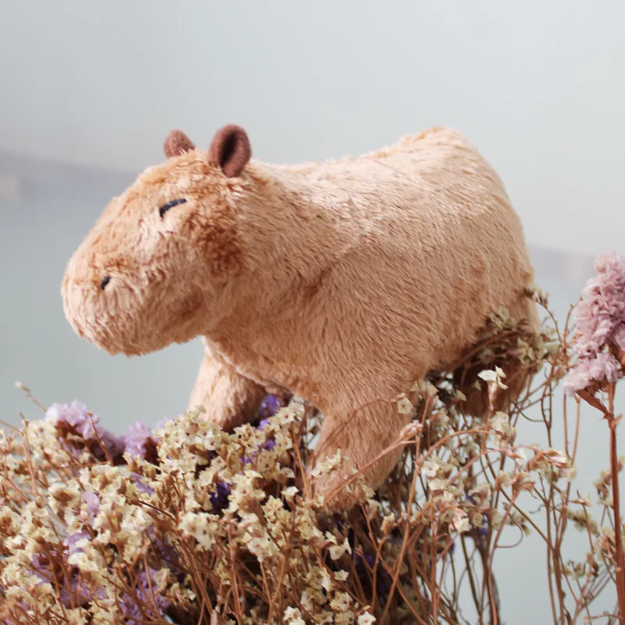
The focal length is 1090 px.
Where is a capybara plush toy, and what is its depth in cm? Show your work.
Pixel: (308, 278)
Endpoints: (66, 278), (530, 278)
Span in the image = 530 - 66 = 464 px
Actual span ≈ 17.5 cm
Distance from the camera = focal length * actual span / span in the image = 1090 * 17.5 / 464 = 41.1 cm
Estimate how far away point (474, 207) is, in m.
0.448
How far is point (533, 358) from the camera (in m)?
0.440
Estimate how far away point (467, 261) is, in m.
0.435
